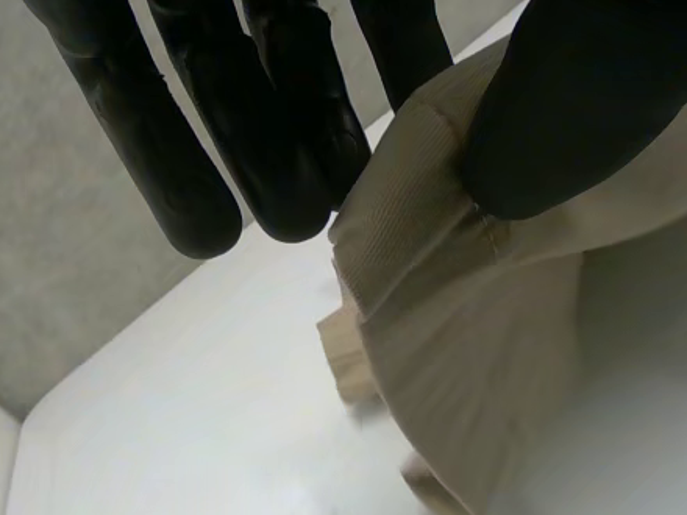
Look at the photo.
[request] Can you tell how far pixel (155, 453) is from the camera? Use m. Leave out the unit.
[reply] 0.572
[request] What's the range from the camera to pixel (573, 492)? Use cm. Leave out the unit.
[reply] 30.6
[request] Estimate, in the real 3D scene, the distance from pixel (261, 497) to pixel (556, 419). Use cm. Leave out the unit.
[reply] 21.7
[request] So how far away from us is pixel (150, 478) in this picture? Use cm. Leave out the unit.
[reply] 54.1
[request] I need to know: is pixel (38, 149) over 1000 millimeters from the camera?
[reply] No
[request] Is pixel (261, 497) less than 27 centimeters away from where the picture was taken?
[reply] No
